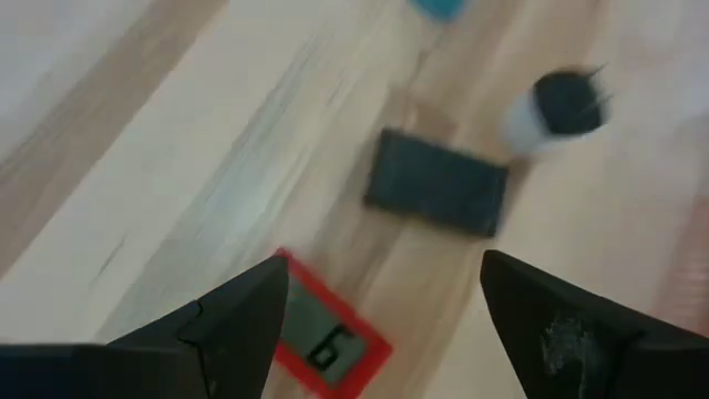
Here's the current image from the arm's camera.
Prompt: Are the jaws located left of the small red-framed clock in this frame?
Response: No.

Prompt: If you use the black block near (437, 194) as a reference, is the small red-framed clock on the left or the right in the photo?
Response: left

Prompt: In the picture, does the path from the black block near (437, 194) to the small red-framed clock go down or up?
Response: down

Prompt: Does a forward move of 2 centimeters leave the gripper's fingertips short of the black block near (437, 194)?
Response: Yes.

